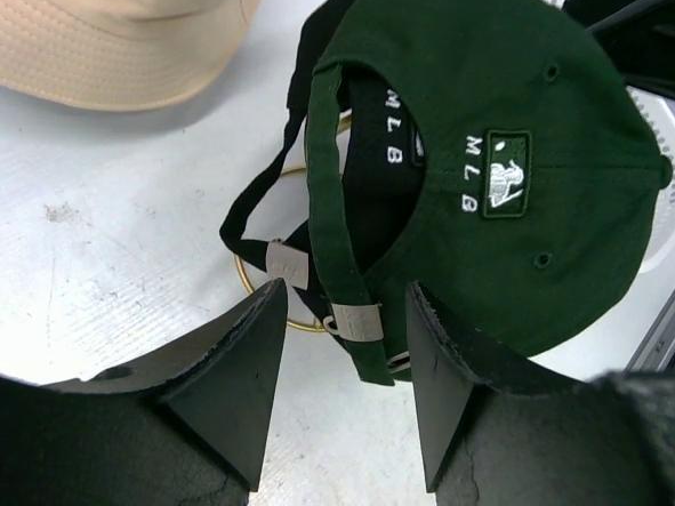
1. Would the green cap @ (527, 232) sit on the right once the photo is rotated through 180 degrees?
no
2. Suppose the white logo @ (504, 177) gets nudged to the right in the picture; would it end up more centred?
no
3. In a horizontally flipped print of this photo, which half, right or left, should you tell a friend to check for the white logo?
left
